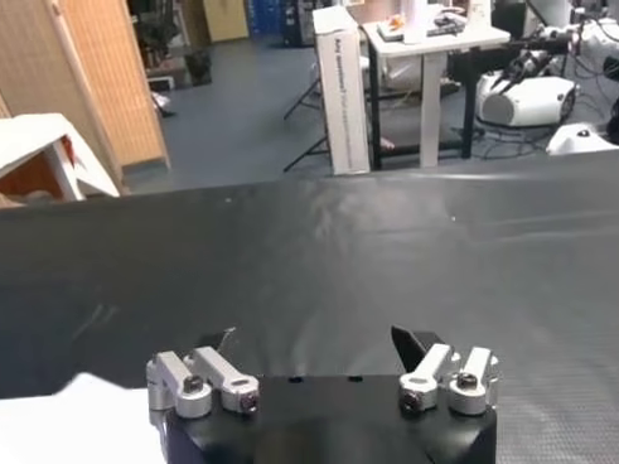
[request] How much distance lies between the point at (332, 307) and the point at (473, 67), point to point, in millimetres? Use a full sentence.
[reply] The real-world distance between the point at (332, 307) and the point at (473, 67) is approximately 2059 mm.
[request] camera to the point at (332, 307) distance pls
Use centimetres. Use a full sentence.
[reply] The z-distance from the camera to the point at (332, 307) is 36.7 cm.
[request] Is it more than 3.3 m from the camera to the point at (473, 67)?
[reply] No.
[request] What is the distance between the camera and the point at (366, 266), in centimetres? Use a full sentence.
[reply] From the lens, the point at (366, 266) is about 40.8 cm away.
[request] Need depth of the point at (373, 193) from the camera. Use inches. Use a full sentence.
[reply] The point at (373, 193) appears at a camera distance of 20.6 in.
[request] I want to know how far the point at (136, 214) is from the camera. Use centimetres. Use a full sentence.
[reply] The point at (136, 214) sits 55.7 cm from the camera.
